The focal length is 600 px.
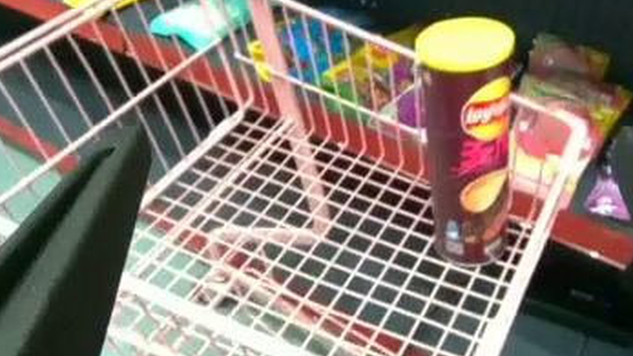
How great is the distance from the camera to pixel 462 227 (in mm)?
490

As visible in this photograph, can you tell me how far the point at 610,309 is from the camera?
99.2cm

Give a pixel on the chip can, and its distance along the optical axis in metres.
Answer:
(469, 143), 0.437 metres

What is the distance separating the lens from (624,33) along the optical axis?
819 mm

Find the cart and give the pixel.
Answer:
(305,227)

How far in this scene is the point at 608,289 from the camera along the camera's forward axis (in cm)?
101.3

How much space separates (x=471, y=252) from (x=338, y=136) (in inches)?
14.41

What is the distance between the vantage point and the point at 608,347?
3.220ft

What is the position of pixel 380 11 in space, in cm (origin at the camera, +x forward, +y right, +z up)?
(102.5, 11.3, 28.8)

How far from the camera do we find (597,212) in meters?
0.685

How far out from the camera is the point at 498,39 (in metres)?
0.414

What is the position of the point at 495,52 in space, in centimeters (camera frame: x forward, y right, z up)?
(40.4, 12.4, 8.7)

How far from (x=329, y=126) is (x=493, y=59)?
45.1 centimetres

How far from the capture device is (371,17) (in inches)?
40.75

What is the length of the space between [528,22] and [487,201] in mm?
523
